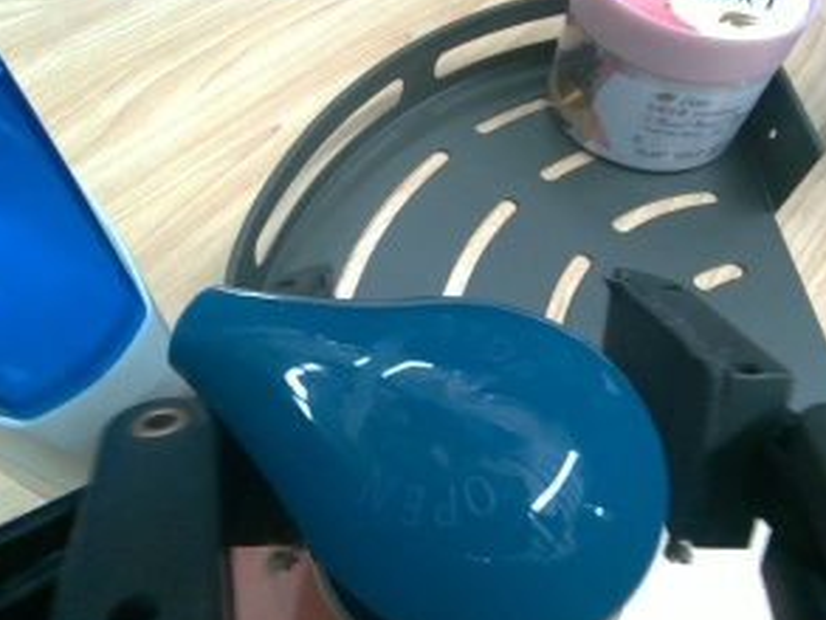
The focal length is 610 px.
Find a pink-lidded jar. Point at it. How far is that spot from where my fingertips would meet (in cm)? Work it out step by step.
Where the fingertips would meet: at (466, 337), depth ≈ 11.4 cm
Pink-lidded jar: at (680, 26), depth ≈ 22.7 cm
Ahead = object depth - fingertip depth = 22.7 - 11.4 = 11.3 cm
Right of the fingertips ≈ 9.0 cm
Down from the fingertips ≈ -10.8 cm
Total distance = √(ahead² + right² + down²) = √(11.3² + 9.0² + (-10.8)²) = 18.0 cm
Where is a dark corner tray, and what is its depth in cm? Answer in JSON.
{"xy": [396, 131], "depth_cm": 28.5}
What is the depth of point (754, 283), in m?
0.251
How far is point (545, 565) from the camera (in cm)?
6.4
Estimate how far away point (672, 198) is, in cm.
27.5
